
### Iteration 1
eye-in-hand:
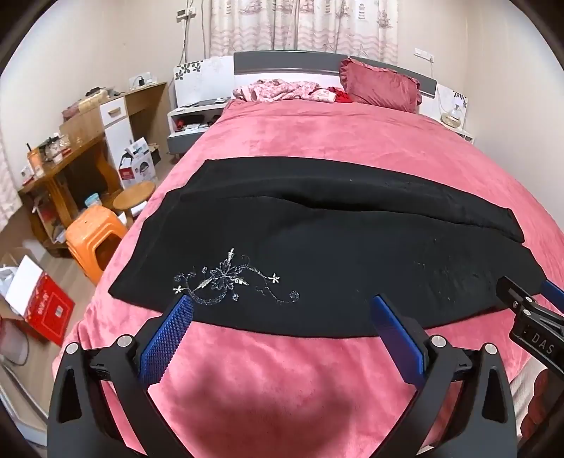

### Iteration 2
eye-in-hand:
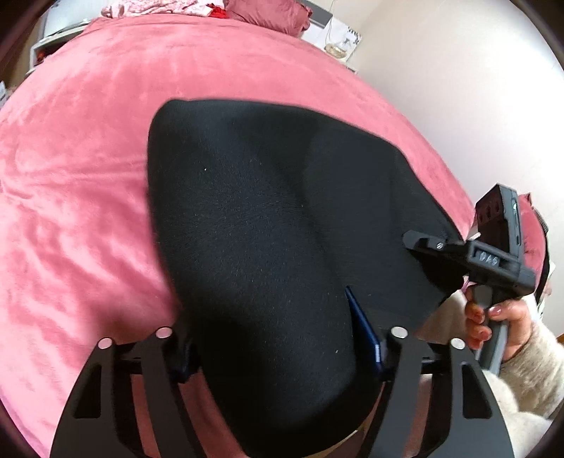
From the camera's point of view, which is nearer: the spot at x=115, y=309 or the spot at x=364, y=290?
The spot at x=115, y=309.

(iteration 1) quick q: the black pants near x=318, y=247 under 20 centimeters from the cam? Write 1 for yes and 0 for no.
0

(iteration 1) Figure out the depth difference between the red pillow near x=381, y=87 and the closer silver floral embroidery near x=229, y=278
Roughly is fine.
104 centimeters.

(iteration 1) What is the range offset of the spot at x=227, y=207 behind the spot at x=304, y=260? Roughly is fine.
5 centimeters.

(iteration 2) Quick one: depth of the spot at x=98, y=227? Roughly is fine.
11 centimeters.

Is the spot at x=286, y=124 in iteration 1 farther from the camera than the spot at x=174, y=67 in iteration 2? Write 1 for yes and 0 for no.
1

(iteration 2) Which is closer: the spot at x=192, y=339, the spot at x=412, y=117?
The spot at x=192, y=339.

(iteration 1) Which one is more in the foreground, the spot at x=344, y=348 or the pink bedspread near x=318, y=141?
The spot at x=344, y=348.

